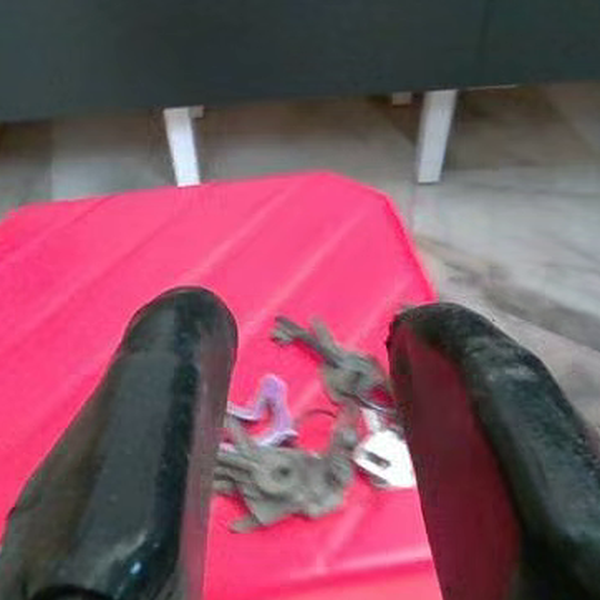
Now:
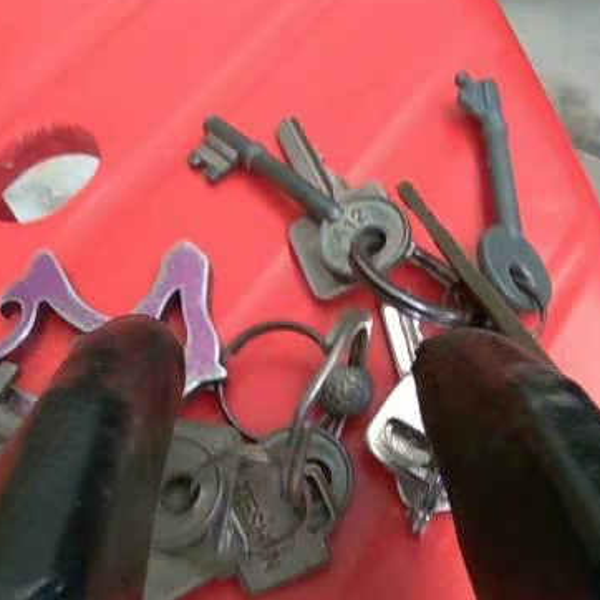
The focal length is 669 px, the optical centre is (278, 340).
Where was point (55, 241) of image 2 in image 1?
hidden
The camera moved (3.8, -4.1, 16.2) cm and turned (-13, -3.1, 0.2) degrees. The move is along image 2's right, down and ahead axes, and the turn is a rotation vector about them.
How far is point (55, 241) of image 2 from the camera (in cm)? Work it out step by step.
In image 1: hidden, so can't triangulate
Estimated depth ≈ 15.0 cm
